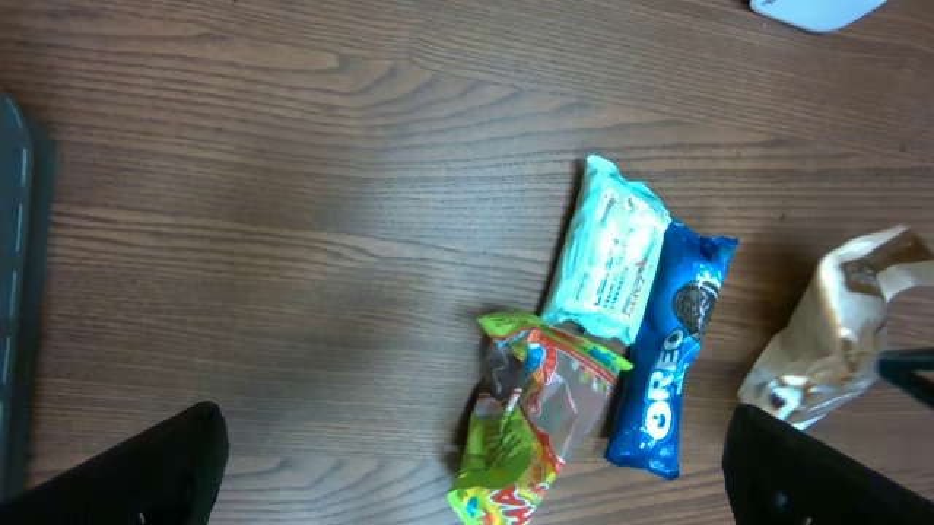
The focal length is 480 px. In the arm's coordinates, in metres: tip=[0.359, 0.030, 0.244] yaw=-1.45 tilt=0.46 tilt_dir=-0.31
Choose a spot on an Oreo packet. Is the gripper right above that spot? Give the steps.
Oreo packet: at (695, 257)
Going straight down, the gripper lands at: (395, 296)
Gap right in the picture ≈ 0.213 m
Gap up in the picture ≈ 0.032 m
Picture right, in the arm's axes = (cos(yaw), sin(yaw)) = (cos(-1.45), sin(-1.45)) = (0.121, -0.993)
Picture up, in the arm's axes = (-sin(yaw), cos(yaw)) = (0.993, 0.121)
Move = gap right · picture right + gap up · picture up = 0.213 · (0.121, -0.993) + 0.032 · (0.993, 0.121) = (0.058, -0.208) m
Target = tip + move = (0.359, 0.030) + (0.058, -0.208) = (0.417, -0.178) m
Distance to move = √(0.058² + (-0.208)²) = 0.216 m
Lined up (within 0.02 m)? 0.216 ≥ 0.02, so no
